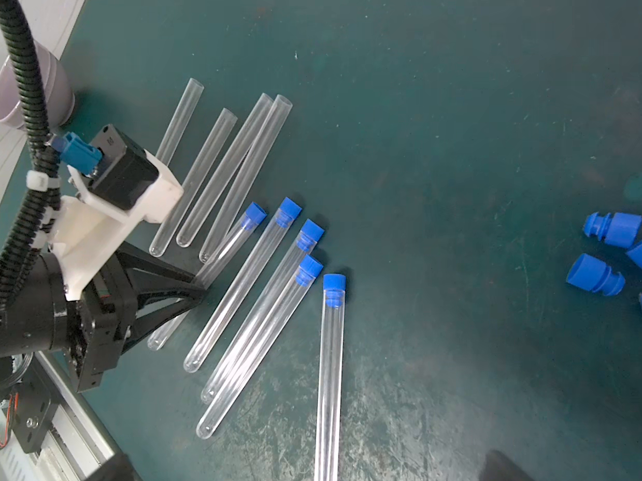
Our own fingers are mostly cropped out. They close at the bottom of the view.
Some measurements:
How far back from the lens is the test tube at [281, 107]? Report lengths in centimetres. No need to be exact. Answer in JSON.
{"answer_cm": 31}
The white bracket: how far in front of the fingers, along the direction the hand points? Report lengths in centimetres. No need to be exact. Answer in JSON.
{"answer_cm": 13}
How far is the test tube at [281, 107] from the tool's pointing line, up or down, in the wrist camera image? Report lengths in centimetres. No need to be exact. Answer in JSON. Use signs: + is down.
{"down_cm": -7}
